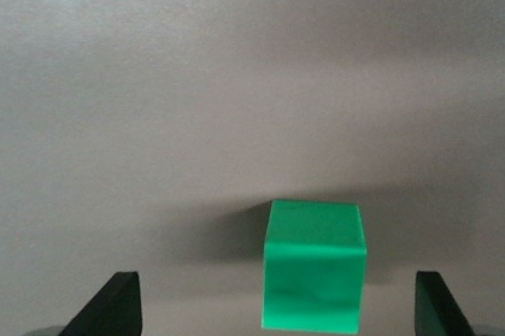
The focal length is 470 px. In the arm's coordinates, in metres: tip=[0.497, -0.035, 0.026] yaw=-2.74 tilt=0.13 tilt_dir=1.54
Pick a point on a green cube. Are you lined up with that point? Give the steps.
Green cube: pixel (313, 265)
Where the gripper would land: (279, 302)
Gap right in the picture ~ 0.013 m
Gap up in the picture ~ 0.015 m
Picture right, in the arm's axes = (cos(yaw), sin(yaw)) = (cos(-2.74), sin(-2.74)) = (-0.920, -0.391)
Picture up, in the arm's axes = (-sin(yaw), cos(yaw)) = (0.391, -0.920)
Move = gap right * picture right + gap up * picture up = 0.013 * (-0.920, -0.391) + 0.015 * (0.391, -0.920) = (-0.006, -0.019) m
Goal = tip + move = (0.497, -0.035) + (-0.006, -0.019) = (0.491, -0.054) m
Distance to move = sqrt((-0.006)**2 + (-0.019)**2) = 0.01992 m
Lined up (within 0.02 m)? 0.01992 < 0.02, so yes
